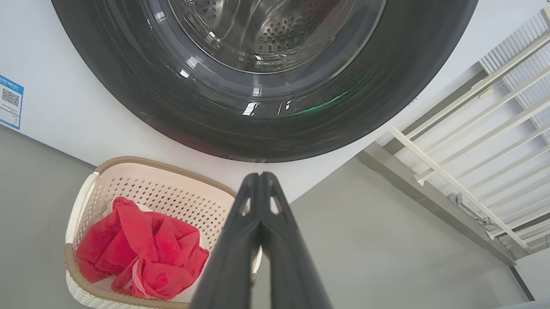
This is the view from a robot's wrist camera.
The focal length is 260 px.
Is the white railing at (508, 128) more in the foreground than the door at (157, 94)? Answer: No.
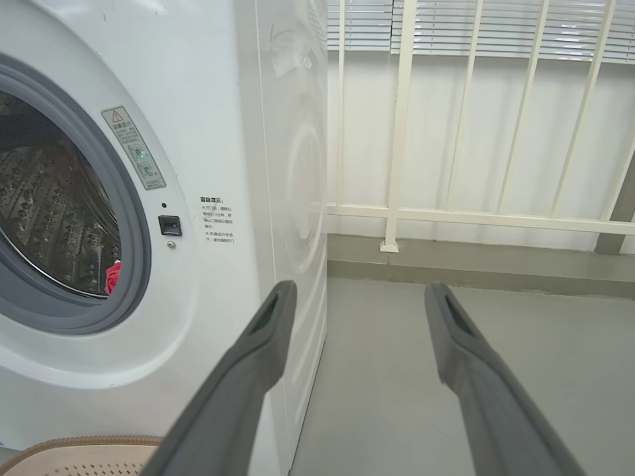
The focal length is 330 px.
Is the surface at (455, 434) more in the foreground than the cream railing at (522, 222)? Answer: Yes.
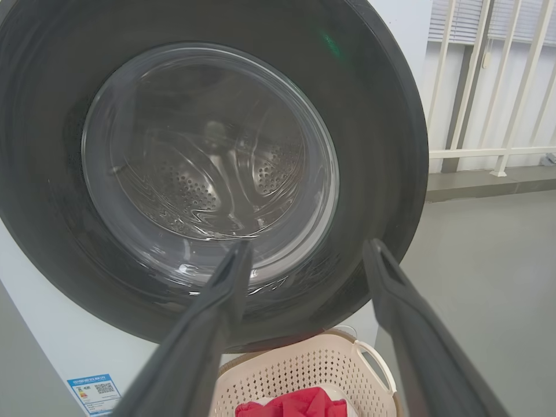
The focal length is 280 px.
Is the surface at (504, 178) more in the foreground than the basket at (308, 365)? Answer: No.
